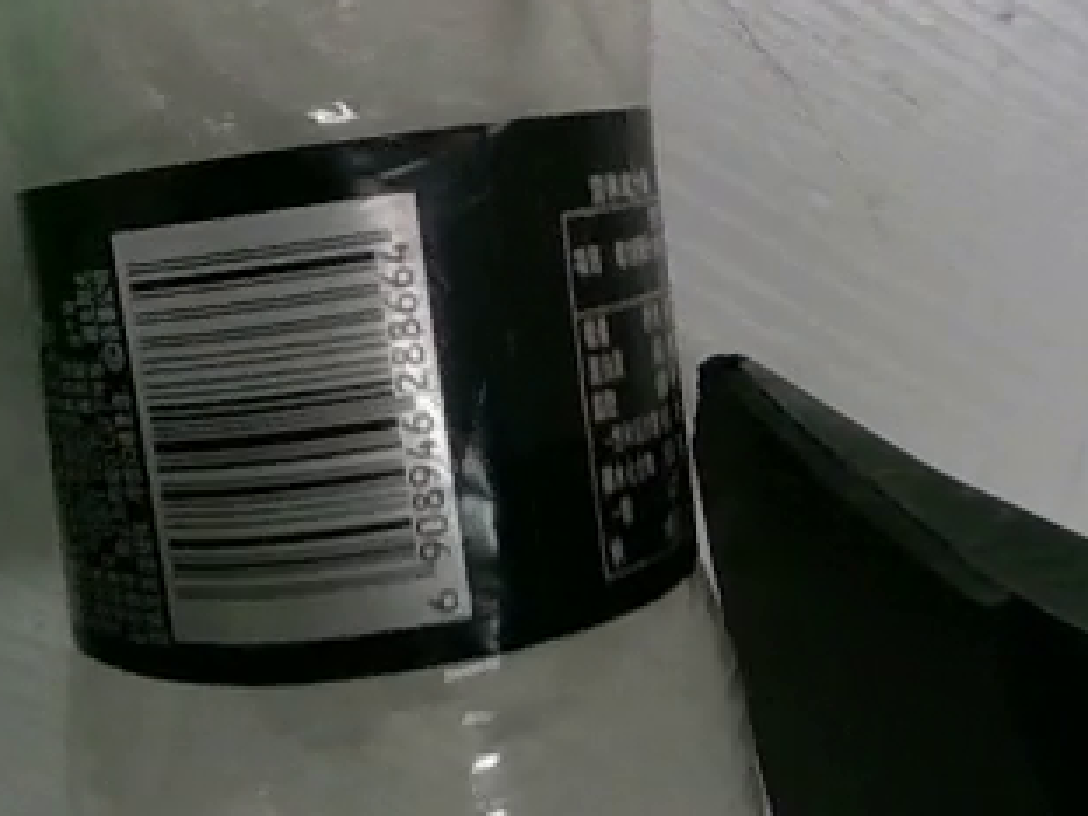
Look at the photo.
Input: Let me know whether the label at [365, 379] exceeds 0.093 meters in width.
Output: no
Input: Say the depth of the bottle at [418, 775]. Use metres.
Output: 0.111 meters
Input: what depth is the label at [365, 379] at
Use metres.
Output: 0.109 meters
